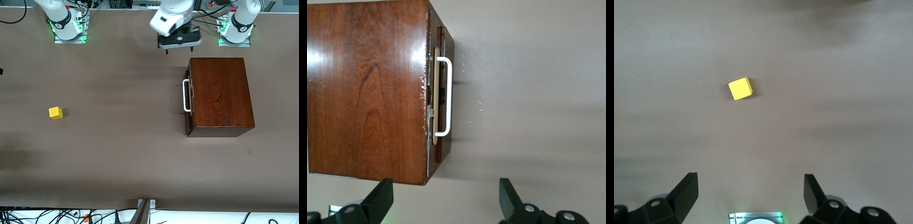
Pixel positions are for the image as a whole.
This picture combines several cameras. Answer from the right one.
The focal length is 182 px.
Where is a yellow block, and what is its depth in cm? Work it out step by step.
Pixel: (740, 88)
Opposite edges: (731, 92), (751, 85)
Span in the image = √((751 - 731)² + (92 - 85)²) = 21 px
Real span ≈ 5.7 cm
Depth = focal length · real span / span in the image = 182 · 5.7 / 21 = 49.4 cm
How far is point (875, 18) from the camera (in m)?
0.477
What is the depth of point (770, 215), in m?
0.661
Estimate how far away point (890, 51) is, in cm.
49.8
